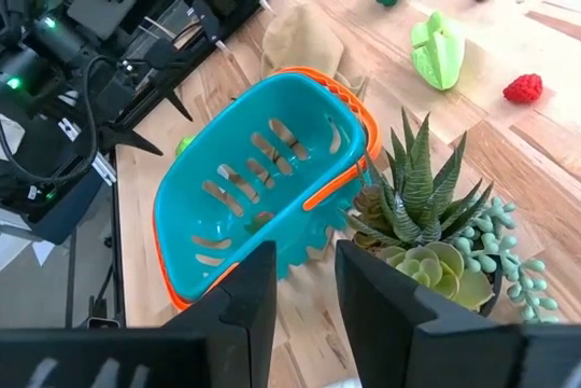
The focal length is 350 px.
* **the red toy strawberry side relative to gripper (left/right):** right
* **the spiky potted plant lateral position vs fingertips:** right: 8 cm
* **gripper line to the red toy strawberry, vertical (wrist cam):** up: 3 cm
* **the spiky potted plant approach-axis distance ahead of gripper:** 10 cm
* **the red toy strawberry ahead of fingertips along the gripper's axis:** 21 cm
